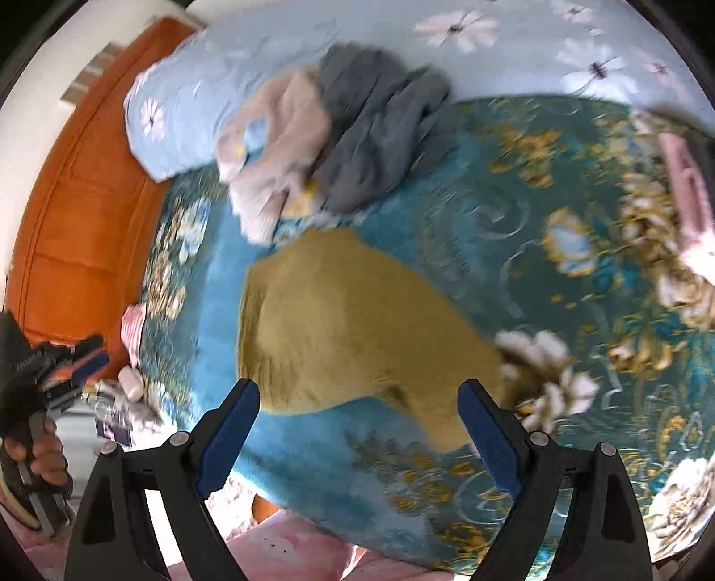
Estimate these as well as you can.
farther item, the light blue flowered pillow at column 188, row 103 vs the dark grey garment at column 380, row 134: The light blue flowered pillow.
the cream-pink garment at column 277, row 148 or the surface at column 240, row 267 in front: The cream-pink garment at column 277, row 148.
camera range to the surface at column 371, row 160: 35.3 centimeters.
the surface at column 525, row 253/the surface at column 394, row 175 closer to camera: The surface at column 525, row 253.
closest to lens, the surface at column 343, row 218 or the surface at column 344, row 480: The surface at column 344, row 480.
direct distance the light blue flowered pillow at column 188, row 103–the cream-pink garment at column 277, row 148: 48.5 centimeters.
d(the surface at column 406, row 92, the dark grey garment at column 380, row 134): 7.9 centimeters.
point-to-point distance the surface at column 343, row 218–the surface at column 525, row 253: 26.6 centimeters.
